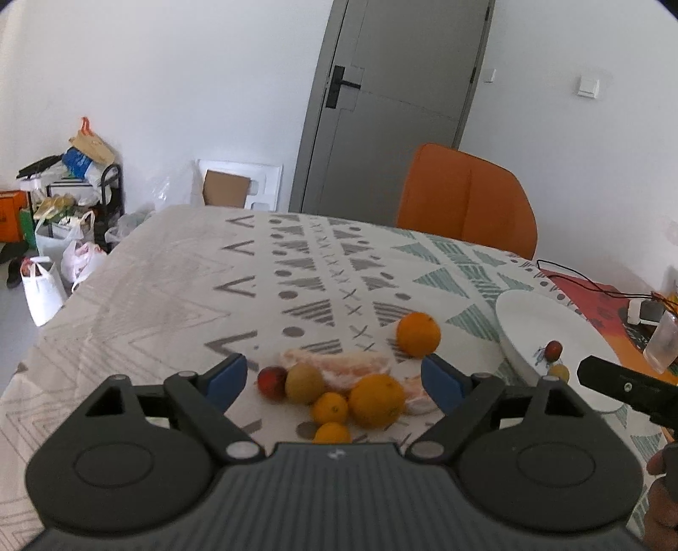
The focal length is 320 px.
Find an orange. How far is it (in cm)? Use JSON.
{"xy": [418, 335], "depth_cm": 27.0}
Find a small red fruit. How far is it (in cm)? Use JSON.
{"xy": [271, 377], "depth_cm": 20.3}
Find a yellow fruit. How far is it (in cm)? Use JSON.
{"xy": [377, 396], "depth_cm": 19.5}
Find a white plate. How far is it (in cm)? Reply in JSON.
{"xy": [533, 320], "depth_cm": 35.0}
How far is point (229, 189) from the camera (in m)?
1.55
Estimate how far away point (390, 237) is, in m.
0.51
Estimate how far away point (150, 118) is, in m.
1.30
